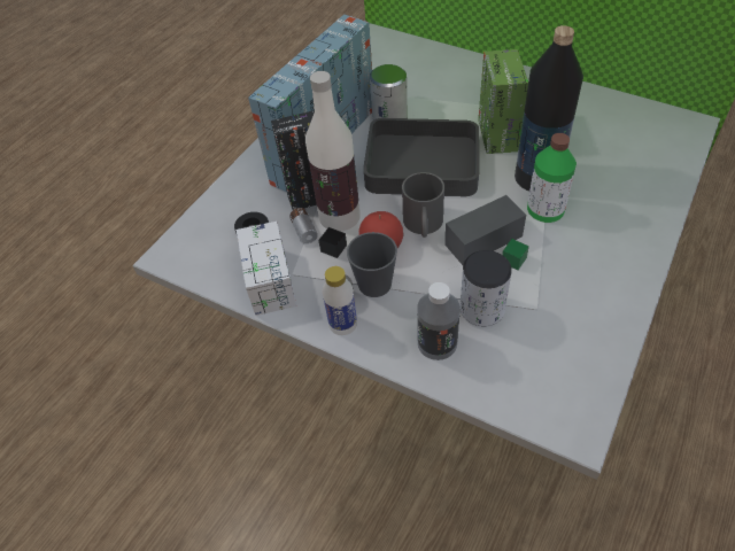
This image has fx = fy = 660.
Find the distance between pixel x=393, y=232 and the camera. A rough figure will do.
1115 millimeters.
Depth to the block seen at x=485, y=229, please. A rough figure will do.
1111 millimeters.
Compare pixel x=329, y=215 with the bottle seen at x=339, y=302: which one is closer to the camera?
The bottle seen at x=339, y=302.
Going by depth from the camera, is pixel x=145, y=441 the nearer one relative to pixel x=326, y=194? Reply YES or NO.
NO.
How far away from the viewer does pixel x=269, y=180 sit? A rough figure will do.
1281 millimeters.
